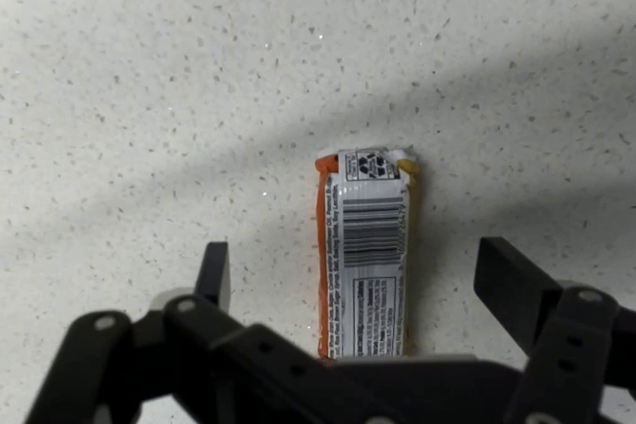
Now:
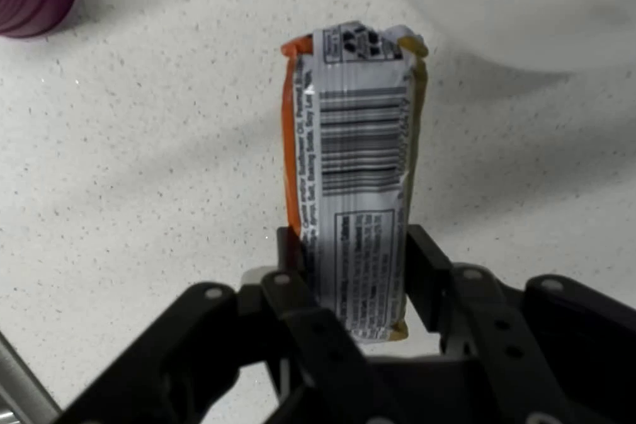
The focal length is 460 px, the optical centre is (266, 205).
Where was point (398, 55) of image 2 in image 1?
moved
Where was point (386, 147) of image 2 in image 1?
moved
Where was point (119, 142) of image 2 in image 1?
[35, 27]
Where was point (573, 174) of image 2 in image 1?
out of view
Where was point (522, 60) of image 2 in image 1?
out of view
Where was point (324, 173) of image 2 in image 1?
moved
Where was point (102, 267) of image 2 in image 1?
[20, 233]
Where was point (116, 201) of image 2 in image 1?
[34, 128]
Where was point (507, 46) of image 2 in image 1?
out of view
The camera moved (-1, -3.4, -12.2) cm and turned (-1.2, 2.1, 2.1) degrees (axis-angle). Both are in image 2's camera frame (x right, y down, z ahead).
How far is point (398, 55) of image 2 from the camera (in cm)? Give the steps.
In image 1: it moved, so can't triangulate
Depth ~ 12.8 cm
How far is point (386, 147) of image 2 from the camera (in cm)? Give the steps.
In image 1: it moved, so can't triangulate
Depth ~ 13.6 cm
